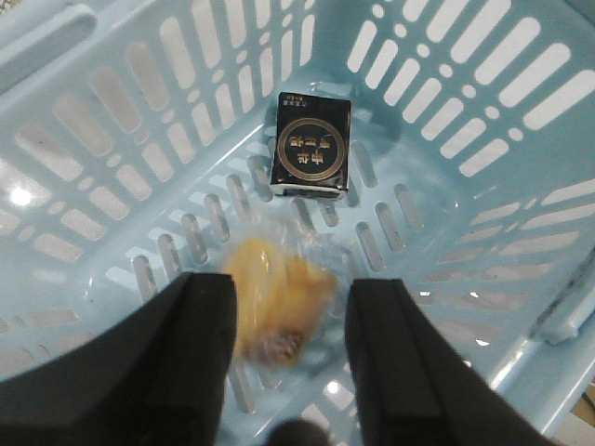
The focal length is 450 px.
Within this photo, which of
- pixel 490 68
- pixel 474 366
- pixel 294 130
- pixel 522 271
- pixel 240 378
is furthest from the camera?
pixel 294 130

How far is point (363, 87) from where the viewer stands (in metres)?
0.355

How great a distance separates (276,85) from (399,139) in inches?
4.17

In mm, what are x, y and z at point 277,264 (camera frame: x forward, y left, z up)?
(327, 15, -44)

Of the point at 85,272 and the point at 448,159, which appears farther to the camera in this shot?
the point at 448,159

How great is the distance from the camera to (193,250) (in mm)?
326

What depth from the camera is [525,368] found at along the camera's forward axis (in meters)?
0.156

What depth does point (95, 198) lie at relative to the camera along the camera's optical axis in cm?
26.5

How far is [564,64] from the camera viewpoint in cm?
22.6

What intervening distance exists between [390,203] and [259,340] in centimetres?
14.0

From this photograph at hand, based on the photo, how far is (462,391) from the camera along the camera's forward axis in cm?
7.6

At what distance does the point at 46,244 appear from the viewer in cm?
25.8

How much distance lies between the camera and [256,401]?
30.4 centimetres

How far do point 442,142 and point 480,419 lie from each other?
28.4cm

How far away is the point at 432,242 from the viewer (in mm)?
340

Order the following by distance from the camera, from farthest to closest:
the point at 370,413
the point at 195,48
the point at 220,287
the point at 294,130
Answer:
the point at 294,130
the point at 195,48
the point at 220,287
the point at 370,413

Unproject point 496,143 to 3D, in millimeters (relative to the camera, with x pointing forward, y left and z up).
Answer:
(293, -127, 38)

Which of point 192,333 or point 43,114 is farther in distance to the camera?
point 43,114

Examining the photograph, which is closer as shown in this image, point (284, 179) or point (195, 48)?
point (195, 48)

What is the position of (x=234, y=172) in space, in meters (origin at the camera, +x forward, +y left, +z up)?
(0.342, 0.048, 0.023)

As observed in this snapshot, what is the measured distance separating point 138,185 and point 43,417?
0.800 ft

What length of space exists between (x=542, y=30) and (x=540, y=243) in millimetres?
104
